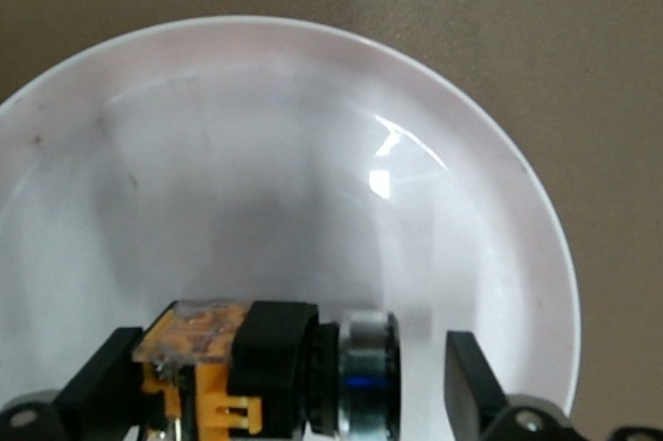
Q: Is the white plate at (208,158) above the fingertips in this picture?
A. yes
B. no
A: A. yes
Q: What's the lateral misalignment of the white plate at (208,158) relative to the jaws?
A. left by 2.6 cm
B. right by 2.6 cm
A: A. left by 2.6 cm
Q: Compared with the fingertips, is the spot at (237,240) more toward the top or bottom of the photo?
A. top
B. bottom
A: A. top
